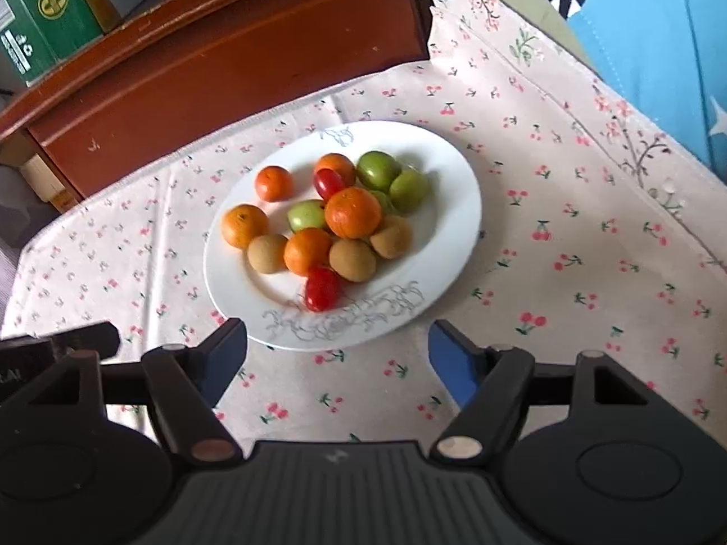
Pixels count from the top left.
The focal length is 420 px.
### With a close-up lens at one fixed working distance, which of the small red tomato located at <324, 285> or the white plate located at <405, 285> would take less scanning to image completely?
the small red tomato

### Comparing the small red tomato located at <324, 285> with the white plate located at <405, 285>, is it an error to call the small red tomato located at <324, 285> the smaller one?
no

